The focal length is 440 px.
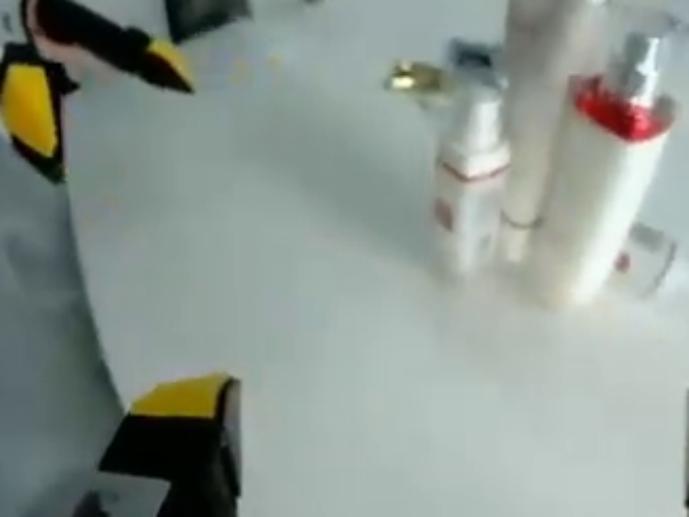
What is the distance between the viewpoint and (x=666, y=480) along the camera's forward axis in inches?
6.10

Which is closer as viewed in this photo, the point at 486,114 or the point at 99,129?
the point at 486,114

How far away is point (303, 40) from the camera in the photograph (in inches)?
20.52

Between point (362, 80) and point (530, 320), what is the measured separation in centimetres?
30.6

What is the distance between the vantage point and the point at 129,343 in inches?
9.83

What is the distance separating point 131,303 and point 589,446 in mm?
273

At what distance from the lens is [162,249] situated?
0.978 ft

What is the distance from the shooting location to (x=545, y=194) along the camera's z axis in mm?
204

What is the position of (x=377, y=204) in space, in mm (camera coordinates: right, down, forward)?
(22, -37, 305)

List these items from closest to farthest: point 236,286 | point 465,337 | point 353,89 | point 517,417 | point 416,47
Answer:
point 517,417, point 465,337, point 236,286, point 353,89, point 416,47

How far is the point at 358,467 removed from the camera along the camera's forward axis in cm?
19.2

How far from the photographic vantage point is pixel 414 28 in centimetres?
52.5

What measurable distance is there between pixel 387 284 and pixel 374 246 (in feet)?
0.100

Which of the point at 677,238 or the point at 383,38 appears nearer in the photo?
the point at 677,238

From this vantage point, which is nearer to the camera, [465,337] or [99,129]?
[465,337]

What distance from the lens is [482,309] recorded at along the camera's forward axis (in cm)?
24.0

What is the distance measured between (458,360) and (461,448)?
0.159 feet

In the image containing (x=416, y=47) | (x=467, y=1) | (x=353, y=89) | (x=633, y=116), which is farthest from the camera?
(x=467, y=1)

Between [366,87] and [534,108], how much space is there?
0.269 meters

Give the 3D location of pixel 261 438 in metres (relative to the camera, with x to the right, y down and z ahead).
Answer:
(-0.045, 0.088, 0.207)

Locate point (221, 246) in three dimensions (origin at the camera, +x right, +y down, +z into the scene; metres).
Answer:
(-0.083, -0.006, 0.294)

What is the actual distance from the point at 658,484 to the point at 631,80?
0.187 meters

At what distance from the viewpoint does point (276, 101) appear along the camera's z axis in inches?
16.43
